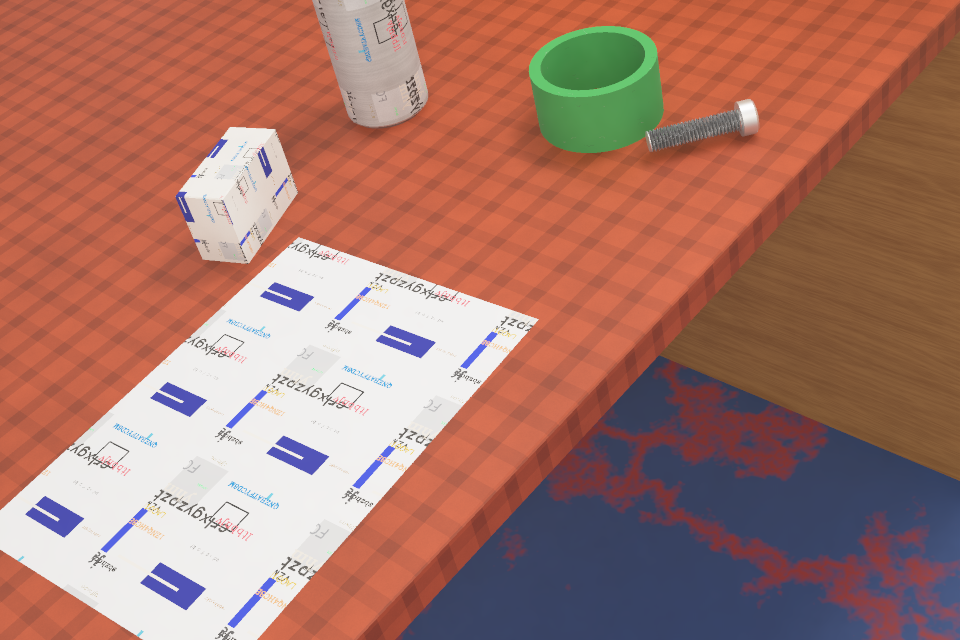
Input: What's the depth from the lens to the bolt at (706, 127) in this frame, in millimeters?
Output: 905 mm
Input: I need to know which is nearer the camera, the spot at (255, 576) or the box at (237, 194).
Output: The spot at (255, 576)
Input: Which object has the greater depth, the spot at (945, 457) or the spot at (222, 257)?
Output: The spot at (945, 457)
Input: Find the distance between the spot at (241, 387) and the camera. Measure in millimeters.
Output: 823 mm
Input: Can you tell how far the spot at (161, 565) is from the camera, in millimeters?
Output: 727 mm
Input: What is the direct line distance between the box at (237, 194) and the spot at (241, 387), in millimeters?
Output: 149 mm
